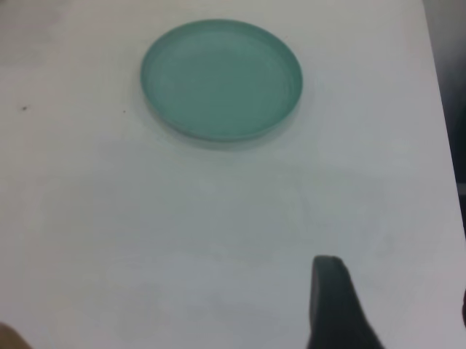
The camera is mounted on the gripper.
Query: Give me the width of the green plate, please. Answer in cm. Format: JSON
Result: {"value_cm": 21}
